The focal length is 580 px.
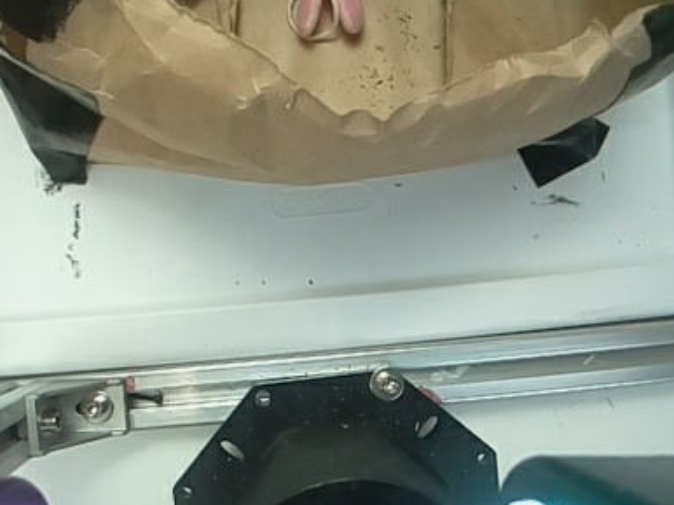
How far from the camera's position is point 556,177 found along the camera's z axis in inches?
13.06

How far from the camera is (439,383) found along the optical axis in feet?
1.06

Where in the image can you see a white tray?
(323, 257)

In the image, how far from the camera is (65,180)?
301mm

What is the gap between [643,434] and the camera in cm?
34.1

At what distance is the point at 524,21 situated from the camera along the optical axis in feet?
0.96

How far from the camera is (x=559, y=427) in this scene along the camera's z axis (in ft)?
1.10

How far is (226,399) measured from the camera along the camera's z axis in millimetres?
310

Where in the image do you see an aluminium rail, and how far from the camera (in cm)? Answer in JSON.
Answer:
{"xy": [463, 381], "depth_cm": 32.5}
